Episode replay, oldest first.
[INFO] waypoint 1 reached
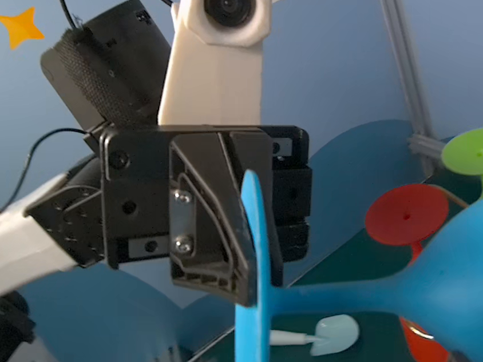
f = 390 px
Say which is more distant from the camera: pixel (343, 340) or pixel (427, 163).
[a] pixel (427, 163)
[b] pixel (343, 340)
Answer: [a] pixel (427, 163)
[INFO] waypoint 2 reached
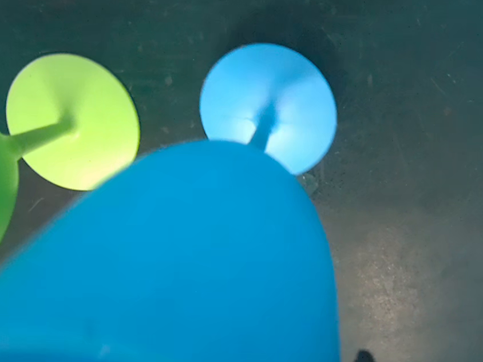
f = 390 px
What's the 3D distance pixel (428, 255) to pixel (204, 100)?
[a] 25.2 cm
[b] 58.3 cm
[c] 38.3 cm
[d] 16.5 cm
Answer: [d] 16.5 cm
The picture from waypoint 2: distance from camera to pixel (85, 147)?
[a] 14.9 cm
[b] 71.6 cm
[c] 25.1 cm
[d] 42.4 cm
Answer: [c] 25.1 cm
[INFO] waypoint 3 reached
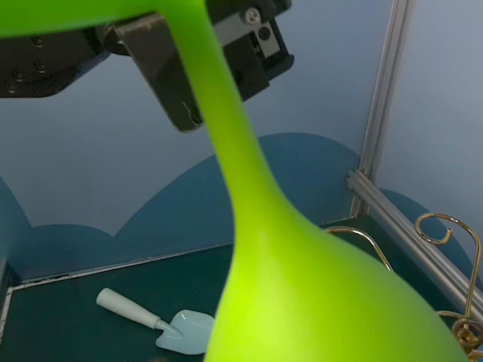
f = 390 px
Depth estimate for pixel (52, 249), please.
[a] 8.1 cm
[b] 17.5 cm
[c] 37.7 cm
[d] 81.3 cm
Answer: [d] 81.3 cm
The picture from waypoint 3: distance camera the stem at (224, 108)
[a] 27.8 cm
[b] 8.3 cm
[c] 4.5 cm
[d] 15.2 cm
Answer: [b] 8.3 cm
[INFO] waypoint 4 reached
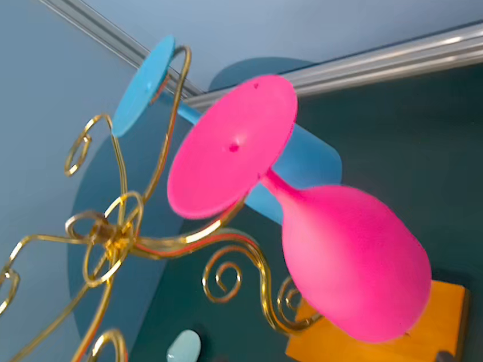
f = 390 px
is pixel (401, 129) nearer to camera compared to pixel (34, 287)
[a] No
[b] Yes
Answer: [b] Yes
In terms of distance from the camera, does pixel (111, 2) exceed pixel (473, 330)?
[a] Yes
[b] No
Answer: [a] Yes
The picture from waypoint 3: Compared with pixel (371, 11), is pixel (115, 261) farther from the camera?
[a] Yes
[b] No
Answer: [a] Yes
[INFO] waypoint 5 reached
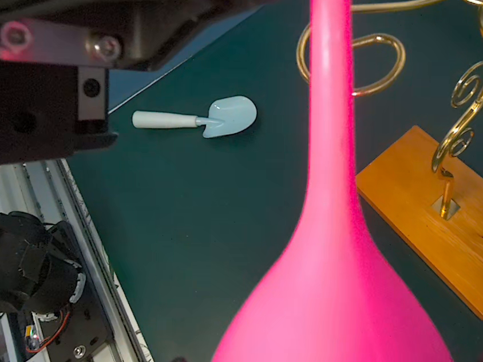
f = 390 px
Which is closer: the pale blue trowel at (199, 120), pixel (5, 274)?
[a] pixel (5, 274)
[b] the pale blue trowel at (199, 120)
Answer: [a] pixel (5, 274)
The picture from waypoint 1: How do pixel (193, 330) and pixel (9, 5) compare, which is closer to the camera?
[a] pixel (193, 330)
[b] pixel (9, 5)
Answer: [b] pixel (9, 5)
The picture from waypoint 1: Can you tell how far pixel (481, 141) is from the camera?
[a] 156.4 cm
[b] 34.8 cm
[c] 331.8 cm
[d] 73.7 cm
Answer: [b] 34.8 cm
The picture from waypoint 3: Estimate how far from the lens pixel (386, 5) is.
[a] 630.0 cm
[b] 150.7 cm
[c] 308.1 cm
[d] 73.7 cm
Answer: [d] 73.7 cm
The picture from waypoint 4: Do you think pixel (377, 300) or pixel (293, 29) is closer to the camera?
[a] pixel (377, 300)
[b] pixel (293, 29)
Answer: [a] pixel (377, 300)
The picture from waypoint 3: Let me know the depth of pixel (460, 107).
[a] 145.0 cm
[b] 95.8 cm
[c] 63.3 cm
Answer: [c] 63.3 cm
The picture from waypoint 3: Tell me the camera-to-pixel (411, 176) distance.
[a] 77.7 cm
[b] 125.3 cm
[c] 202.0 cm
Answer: [a] 77.7 cm
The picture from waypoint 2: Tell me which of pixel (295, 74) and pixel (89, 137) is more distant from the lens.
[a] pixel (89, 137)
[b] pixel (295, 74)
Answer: [a] pixel (89, 137)
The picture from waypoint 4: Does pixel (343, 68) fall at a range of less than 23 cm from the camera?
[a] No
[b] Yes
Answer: [a] No
